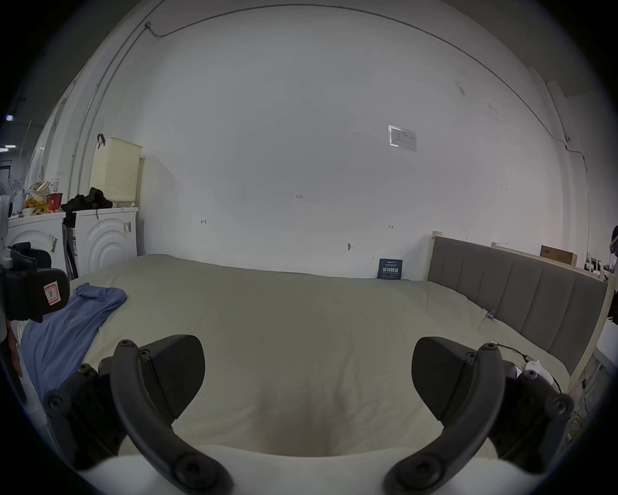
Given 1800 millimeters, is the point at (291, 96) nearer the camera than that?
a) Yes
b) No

a)

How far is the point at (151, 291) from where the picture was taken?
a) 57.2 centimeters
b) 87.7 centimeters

a)

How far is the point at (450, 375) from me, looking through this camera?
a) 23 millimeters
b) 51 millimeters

b)

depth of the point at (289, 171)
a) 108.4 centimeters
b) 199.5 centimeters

a)

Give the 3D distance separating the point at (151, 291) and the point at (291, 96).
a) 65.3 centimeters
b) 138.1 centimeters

b)

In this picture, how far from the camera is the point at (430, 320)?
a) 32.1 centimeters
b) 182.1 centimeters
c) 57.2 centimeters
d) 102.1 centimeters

c)

